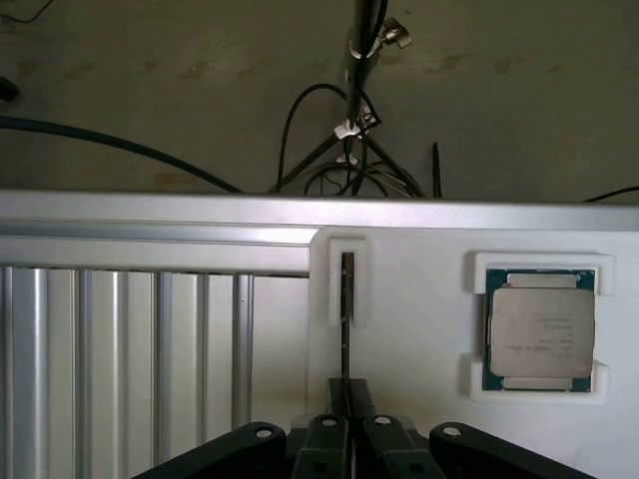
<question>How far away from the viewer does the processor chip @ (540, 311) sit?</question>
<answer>165 mm</answer>
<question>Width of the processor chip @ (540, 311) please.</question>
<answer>44 mm</answer>
